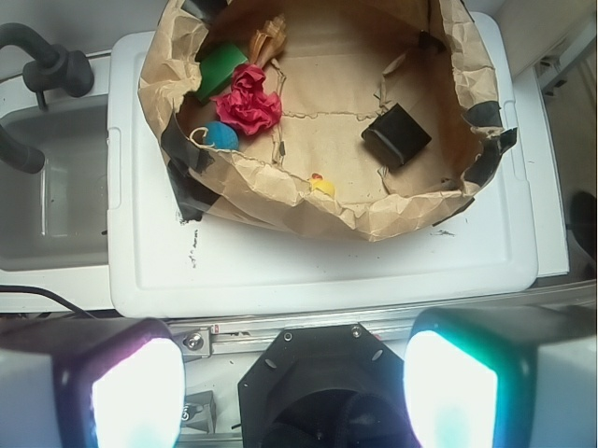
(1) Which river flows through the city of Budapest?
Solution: The Danube
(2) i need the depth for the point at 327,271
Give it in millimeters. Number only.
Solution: 281
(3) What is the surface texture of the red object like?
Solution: The red object has a crumpled, heavily creased surface.
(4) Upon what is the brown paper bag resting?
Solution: A white plastic lid or tray
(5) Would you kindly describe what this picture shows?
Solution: The picture shows an overhead view, above a robotic gripper with two glowing fingertips, of an open container holding several small colourful items on a white surface beside a grey sink.
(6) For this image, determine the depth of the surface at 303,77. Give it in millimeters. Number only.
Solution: 306
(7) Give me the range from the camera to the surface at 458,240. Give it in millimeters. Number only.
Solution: 282
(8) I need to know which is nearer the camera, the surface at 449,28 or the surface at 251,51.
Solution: surface at 449,28
